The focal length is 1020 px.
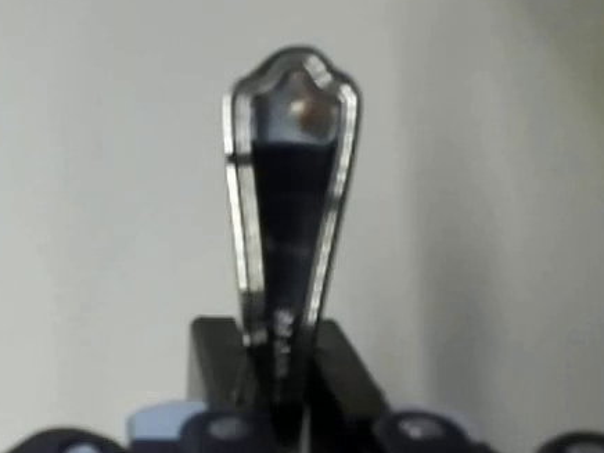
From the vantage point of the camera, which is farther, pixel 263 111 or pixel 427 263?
pixel 427 263

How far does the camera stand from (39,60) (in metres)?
0.28

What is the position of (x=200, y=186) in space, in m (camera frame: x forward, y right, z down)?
(0.276, -0.028, -0.011)

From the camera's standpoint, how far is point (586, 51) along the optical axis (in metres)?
0.32

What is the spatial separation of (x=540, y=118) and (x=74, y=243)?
0.447ft

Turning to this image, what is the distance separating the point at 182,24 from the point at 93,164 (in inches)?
1.99

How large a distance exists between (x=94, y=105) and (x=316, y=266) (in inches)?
5.04

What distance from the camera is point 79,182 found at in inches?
10.52

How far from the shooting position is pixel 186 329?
26.1cm

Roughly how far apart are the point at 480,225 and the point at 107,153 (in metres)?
0.10

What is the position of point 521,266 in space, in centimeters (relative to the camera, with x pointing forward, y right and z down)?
(29.0, 5.6, 1.1)

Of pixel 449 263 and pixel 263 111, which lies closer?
pixel 263 111

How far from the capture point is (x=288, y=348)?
0.17 metres

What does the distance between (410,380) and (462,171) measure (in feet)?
0.20

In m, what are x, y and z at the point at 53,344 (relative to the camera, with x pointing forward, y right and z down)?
(0.251, -0.062, 0.030)

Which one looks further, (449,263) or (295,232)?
(449,263)

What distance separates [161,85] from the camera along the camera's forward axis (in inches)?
11.14

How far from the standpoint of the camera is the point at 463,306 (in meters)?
0.28

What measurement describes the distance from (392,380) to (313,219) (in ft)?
0.37

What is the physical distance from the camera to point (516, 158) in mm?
301

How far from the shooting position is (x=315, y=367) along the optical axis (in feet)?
0.51
